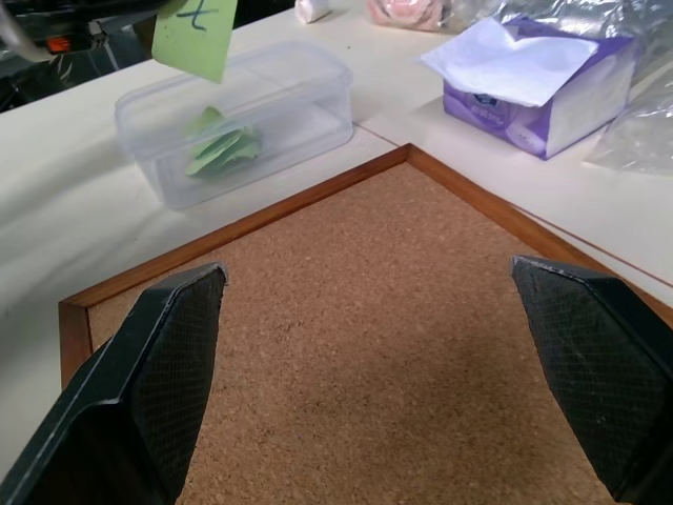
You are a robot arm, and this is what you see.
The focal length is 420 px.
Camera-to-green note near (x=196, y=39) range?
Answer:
~9.6 inches
